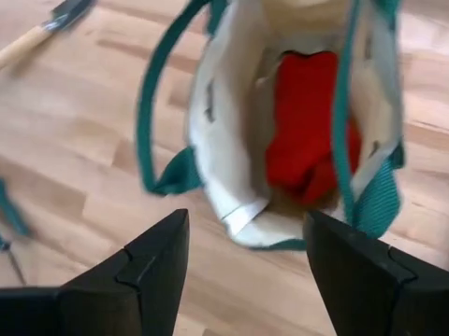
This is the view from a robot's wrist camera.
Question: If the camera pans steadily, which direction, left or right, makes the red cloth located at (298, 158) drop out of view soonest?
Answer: Left

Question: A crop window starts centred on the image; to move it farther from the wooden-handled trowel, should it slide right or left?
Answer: Right

